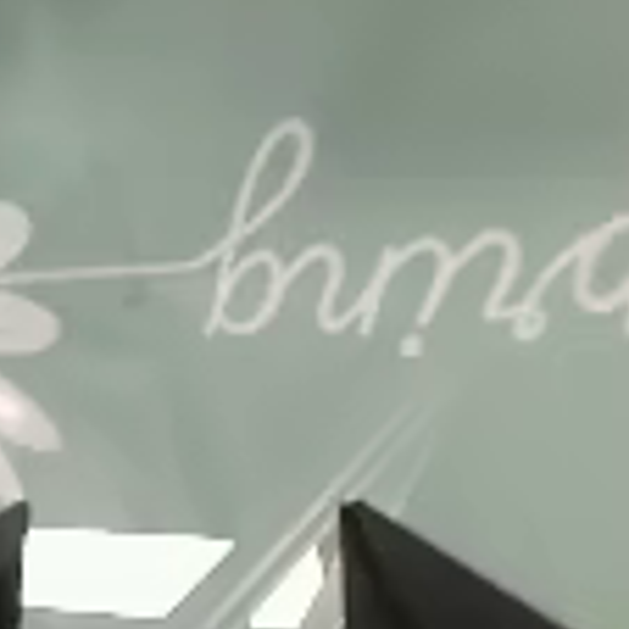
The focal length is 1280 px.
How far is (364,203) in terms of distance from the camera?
22.3cm

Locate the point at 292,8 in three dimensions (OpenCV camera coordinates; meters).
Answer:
(-0.004, -0.051, 0.214)

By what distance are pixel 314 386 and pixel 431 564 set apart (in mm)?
76

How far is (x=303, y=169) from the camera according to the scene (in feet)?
0.742

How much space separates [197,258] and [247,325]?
0.016m

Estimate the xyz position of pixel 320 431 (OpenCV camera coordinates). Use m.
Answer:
(0.001, 0.022, 0.246)

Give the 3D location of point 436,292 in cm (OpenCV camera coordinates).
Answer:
(2.1, -0.4, 22.4)

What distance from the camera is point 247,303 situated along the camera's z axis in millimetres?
242

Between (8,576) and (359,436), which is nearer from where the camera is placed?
(8,576)

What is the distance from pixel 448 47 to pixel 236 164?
0.046 m

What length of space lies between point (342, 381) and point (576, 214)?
5.6cm

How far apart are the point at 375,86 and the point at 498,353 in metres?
0.050

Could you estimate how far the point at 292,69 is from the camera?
0.219 m

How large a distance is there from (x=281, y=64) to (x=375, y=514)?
0.079 metres

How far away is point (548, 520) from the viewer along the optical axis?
0.759 feet

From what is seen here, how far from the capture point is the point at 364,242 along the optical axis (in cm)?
22.6

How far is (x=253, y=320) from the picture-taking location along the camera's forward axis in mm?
244

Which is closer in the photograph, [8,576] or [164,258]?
[8,576]

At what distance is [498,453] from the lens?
0.758 feet

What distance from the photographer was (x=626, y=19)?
193 millimetres
